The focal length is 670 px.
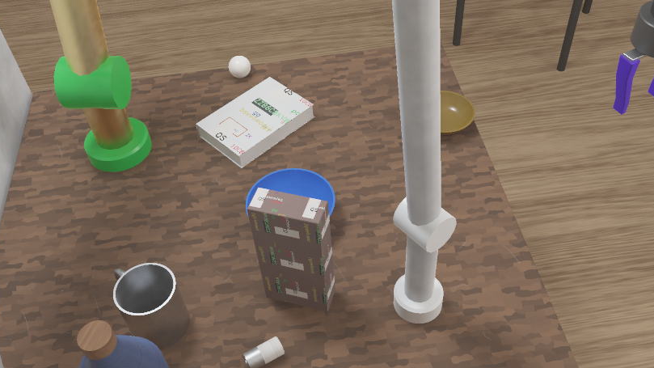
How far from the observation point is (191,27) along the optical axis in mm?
2613

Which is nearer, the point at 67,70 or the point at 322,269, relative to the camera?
the point at 322,269

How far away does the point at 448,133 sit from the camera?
3.759 feet

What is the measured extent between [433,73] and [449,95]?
62.2 cm

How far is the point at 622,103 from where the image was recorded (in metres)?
1.050

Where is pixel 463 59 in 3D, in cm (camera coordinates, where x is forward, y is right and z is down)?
(238.6, 48.8, -44.4)

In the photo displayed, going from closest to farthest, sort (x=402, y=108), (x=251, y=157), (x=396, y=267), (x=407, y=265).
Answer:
(x=402, y=108)
(x=407, y=265)
(x=396, y=267)
(x=251, y=157)

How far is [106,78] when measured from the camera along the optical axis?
103.2 centimetres

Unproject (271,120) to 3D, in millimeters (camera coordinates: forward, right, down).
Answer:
(1180, -98, -113)

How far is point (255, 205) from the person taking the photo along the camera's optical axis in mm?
824

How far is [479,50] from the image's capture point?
241.5 cm

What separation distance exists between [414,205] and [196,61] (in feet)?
6.116

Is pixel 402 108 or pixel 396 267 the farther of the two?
pixel 396 267

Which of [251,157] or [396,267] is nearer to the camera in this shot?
[396,267]

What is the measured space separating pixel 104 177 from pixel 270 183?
0.984 ft

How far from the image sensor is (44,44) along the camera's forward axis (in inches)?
101.93

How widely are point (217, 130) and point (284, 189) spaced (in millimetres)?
180

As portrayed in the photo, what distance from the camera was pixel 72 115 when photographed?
1.265m

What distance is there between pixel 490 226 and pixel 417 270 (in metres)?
0.229

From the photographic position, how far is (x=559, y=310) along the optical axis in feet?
5.524

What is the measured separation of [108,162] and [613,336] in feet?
4.084

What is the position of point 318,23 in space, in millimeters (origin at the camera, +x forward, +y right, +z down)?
(2585, -31, -621)

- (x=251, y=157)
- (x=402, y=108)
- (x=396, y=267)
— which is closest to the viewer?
(x=402, y=108)
